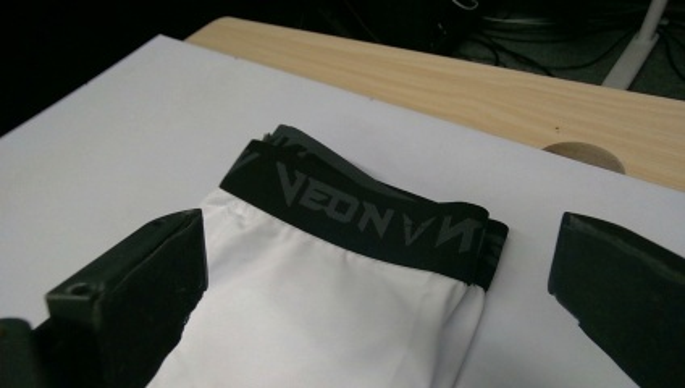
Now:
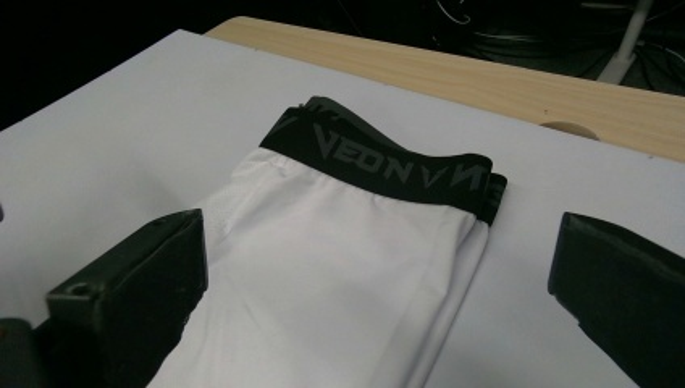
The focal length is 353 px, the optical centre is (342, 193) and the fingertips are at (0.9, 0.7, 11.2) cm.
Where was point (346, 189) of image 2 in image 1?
[314, 244]
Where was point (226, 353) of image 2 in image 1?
out of view
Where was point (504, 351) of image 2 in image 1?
out of view
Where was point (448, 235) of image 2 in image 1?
[432, 310]
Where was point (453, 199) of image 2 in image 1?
[438, 264]
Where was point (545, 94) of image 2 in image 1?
[556, 106]
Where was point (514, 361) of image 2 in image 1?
out of view
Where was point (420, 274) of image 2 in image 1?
[399, 358]
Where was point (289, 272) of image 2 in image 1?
[248, 345]
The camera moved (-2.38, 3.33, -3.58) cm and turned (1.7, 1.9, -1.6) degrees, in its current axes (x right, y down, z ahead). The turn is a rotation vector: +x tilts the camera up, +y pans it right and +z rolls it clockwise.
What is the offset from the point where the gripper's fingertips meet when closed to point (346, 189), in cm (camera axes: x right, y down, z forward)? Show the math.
Same point in image 1: (314, 244)
Lens distortion: small
With the camera's turn undone = (314, 244) rotated by (-1.7, -1.9, 1.6) degrees = (300, 254)
Shift in y = 254 - 189 = 65 px
Pixels from centre = 254 - 193 = 61 px
Depth = (focal length * move down - pixels from centre * move ahead) / shift = (353 * 3.33 - 61 * (-3.58)) / 65 = (1175.49 - (-218.38)) / 65 = 1393.87 / 65 = 21.4 cm
Right of the camera = (x - centre x) * depth / focal length = (346 - 342) * 21.4 / 353 = 0.2 cm
Down from the camera = (y - centre y) * depth / focal length = (189 - 193) * 21.4 / 353 = -0.2 cm
Offset = (right, down, depth) - fingertips = (0.2, -0.2, 21.4) - (0.9, 0.7, 11.2) = (-0.7, -0.9, 10.2) cm
Between the fingers? no
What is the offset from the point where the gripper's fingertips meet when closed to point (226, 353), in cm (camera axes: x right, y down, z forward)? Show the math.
Same point in image 1: out of view, so can't triangulate
Estimated depth: about 18.4 cm
Right of the camera = (x - centre x) * depth / focal length = (226 - 342) * 18.4 / 353 = -6.0 cm
Down from the camera = (y - centre y) * depth / focal length = (353 - 193) * 18.4 / 353 = 8.3 cm
Offset = (right, down, depth) - fingertips = (-6.0, 8.3, 18.4) - (0.9, 0.7, 11.2) = (-6.9, 7.6, 7.2) cm
Between the fingers? no
